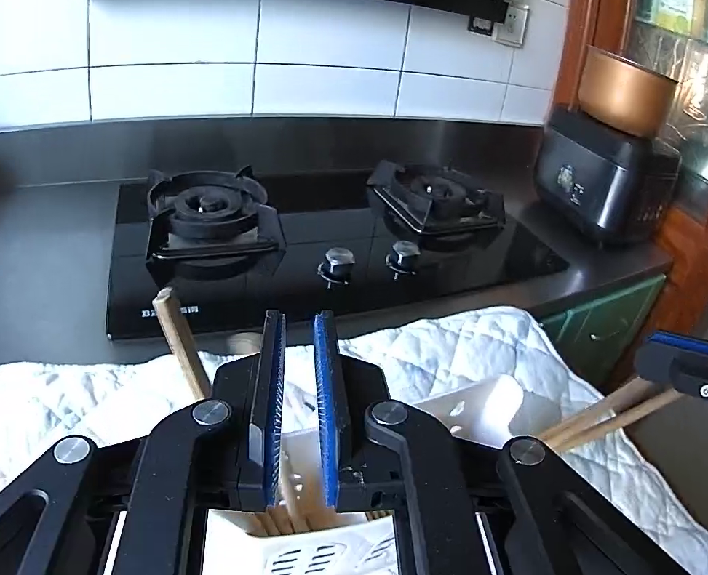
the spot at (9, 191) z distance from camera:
0.666 m.
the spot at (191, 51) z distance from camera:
0.711 m.
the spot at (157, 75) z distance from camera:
0.715 m.
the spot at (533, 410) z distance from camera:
0.451 m.
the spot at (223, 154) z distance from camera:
0.836 m.
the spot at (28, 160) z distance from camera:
0.669 m.
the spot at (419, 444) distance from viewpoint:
0.073 m.
